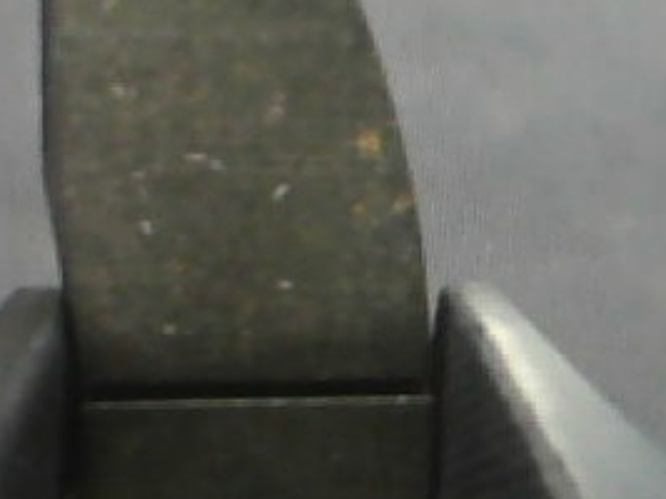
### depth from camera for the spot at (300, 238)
11.9cm

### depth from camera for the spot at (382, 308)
12.1cm

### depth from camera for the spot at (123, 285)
11.8cm

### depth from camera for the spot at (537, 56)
54.0cm

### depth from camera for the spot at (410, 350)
12.3cm

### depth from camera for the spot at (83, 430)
12.1cm

